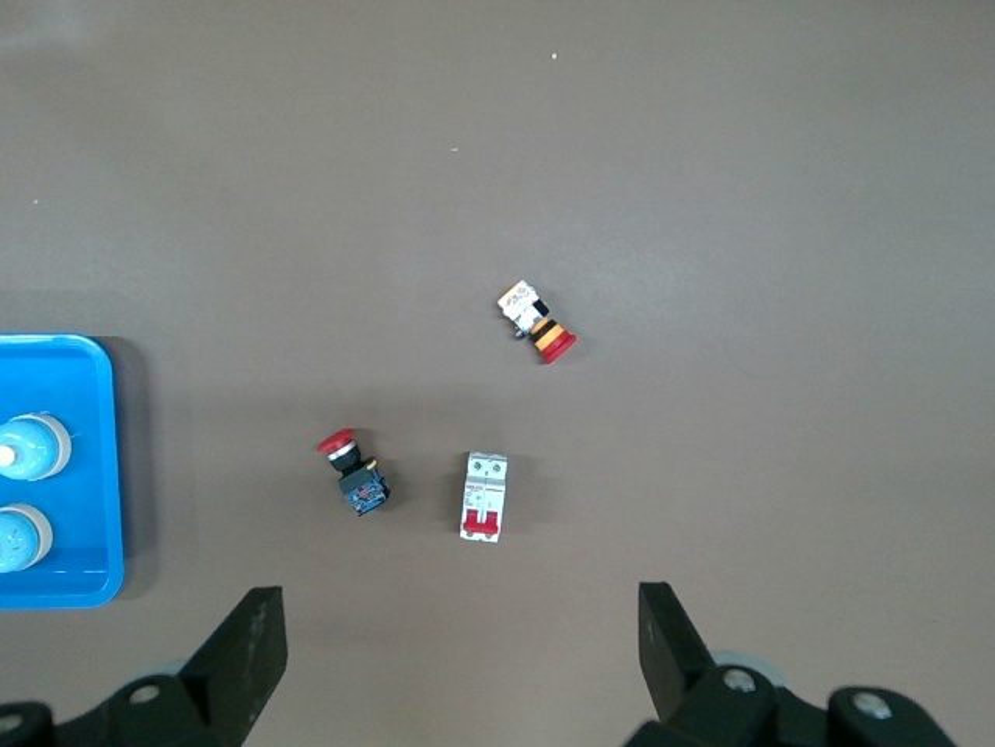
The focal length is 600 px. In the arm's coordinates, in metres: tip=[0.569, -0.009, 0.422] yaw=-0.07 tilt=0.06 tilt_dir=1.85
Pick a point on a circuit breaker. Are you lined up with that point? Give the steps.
Circuit breaker: at (484, 497)
Where the gripper would land: (495, 410)
Error right in the image ≈ -0.008 m
Error up in the image ≈ -0.069 m
Image right, in the arm's axes = (cos(yaw), sin(yaw)) = (cos(-0.07), sin(-0.07)) = (0.998, -0.070)
Image up, in the arm's axes = (-sin(yaw), cos(yaw)) = (0.070, 0.998)
Move = error right · image right + error up · image up = -0.008 · (0.998, -0.070) + (-0.069) · (0.070, 0.998) = (-0.013, -0.068) m
New position = tip + move = (0.569, -0.009) + (-0.013, -0.068) = (0.556, -0.077) m
Distance to move = √((-0.013)² + (-0.068)²) = 0.069 m
Lined up (within 0.02 m)? 0.069 ≥ 0.02, so no
